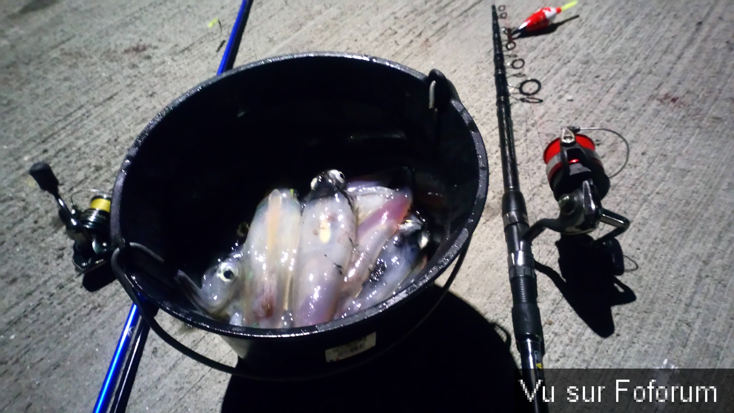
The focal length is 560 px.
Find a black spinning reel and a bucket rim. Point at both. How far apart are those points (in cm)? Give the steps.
Black spinning reel: at (577, 188), depth: about 54.7 cm
Bucket rim: at (333, 324), depth: about 35.2 cm
Difference in the image plane: about 24.6 cm
Depth difference = 54.7 - 35.2 = 19.5 cm
Straight-line distance = sqrt(difference in the image plane^2 + depth difference^2) = sqrt(24.6^2 + 19.5^2) = 31.4 cm
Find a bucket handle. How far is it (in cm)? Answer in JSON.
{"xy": [233, 370], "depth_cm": 41.0}
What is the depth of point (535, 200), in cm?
63.8
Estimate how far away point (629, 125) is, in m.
0.696
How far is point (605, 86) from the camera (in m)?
0.738
